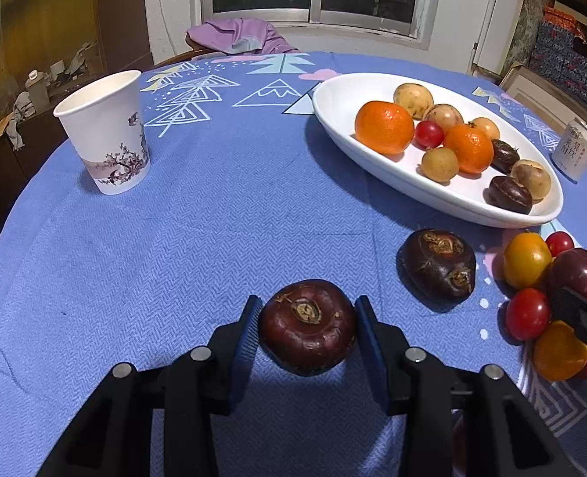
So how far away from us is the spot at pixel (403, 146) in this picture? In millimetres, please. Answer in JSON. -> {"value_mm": 183}
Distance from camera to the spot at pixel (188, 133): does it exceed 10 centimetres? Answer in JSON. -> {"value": true}
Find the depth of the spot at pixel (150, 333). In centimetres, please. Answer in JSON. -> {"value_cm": 11.5}
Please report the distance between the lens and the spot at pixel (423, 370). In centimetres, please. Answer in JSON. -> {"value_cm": 6.6}
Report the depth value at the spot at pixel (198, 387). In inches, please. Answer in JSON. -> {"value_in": 2.5}
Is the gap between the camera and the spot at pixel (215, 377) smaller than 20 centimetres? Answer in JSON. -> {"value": true}
